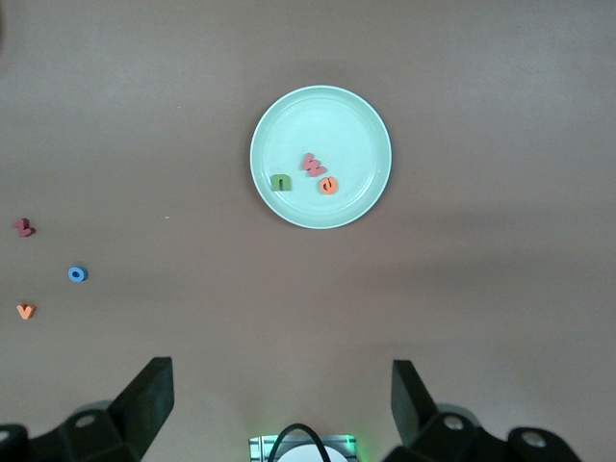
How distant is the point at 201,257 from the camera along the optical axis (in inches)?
23.09

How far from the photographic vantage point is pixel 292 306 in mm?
611

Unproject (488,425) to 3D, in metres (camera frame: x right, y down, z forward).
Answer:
(0.327, 0.355, 0.677)

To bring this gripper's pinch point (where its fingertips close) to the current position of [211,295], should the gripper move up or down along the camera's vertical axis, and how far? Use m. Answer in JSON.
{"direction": "down", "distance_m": 0.043}

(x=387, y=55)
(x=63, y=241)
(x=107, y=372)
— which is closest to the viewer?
(x=387, y=55)

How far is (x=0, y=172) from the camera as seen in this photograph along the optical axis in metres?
0.547

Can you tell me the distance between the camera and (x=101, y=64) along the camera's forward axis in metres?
0.509

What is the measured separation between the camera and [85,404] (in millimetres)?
661

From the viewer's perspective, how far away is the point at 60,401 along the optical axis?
65.9cm

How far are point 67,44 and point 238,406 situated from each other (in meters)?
0.623

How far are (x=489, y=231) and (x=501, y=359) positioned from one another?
0.236 meters

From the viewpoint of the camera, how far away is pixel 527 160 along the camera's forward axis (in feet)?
1.798

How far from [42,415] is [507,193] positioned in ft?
2.886

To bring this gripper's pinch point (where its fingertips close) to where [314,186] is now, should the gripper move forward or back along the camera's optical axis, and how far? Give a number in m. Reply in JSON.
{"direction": "forward", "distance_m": 0.387}

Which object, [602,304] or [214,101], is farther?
[602,304]

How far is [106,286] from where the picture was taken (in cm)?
59.9

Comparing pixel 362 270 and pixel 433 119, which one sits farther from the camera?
pixel 362 270

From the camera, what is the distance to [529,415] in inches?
26.45

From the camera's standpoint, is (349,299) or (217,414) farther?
(217,414)

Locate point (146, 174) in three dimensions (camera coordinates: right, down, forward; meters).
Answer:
(-0.243, -0.086, 0.550)

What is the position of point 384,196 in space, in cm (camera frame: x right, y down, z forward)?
(11.2, -5.4, 56.1)

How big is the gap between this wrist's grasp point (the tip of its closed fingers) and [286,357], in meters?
0.499

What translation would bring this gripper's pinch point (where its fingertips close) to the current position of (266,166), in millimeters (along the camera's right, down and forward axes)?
(-53, -154, 375)

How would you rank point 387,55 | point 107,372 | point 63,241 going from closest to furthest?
point 387,55
point 63,241
point 107,372

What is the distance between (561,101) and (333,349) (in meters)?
0.512

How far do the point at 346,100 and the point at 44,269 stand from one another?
537 mm

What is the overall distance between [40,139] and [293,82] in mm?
374
